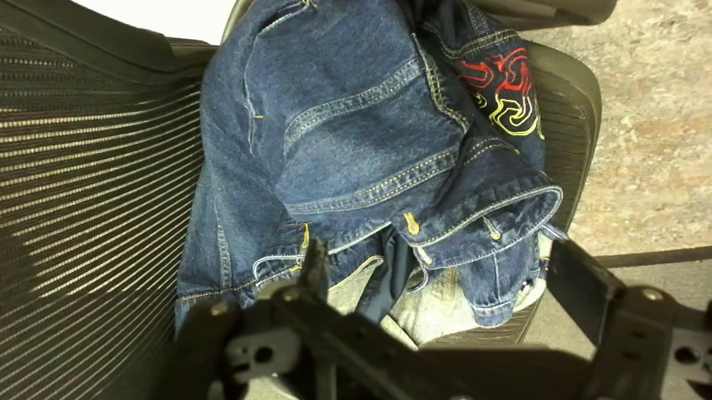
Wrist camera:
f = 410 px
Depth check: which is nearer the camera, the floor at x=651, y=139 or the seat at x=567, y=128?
the seat
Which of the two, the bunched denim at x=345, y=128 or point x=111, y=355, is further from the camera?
point x=111, y=355
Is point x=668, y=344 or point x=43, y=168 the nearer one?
point x=668, y=344
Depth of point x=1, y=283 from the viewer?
11.3 inches
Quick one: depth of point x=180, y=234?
18.7 inches
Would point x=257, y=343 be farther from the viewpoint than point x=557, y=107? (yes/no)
no
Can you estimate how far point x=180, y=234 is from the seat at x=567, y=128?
18.2 inches
